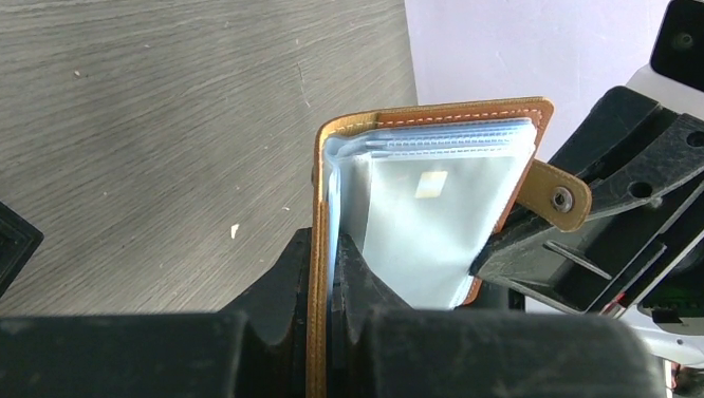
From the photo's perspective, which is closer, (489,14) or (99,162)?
(99,162)

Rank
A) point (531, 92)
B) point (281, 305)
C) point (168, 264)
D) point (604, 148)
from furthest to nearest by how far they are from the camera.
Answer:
point (531, 92) → point (168, 264) → point (604, 148) → point (281, 305)

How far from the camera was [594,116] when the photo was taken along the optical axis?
221 mm

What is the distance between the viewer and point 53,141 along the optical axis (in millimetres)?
176

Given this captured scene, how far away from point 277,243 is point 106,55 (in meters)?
0.176

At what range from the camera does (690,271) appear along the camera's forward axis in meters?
0.282

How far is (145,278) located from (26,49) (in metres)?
0.112

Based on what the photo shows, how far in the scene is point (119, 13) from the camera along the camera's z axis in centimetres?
20.5

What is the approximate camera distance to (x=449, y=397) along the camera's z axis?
0.102 feet

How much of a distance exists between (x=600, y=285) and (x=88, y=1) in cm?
26.0

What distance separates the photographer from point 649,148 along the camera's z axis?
0.199 m

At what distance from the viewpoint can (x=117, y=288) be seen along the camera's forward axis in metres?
0.204

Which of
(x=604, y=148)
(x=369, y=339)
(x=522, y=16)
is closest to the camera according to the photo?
(x=369, y=339)

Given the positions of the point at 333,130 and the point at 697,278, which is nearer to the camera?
the point at 333,130

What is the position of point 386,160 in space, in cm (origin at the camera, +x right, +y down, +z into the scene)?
(1.0, -1.1, 13.1)

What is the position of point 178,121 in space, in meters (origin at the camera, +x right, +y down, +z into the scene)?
(-0.094, -0.042, 0.241)

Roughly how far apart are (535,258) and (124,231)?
18.3 cm

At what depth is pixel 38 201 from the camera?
0.558ft

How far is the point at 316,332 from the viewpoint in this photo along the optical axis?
3.33 inches

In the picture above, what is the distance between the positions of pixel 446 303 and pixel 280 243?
0.177 m

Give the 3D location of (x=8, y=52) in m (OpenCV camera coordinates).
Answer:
(-0.127, -0.054, 0.160)

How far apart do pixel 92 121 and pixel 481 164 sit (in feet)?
0.534

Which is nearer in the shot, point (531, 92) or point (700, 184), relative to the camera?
point (700, 184)
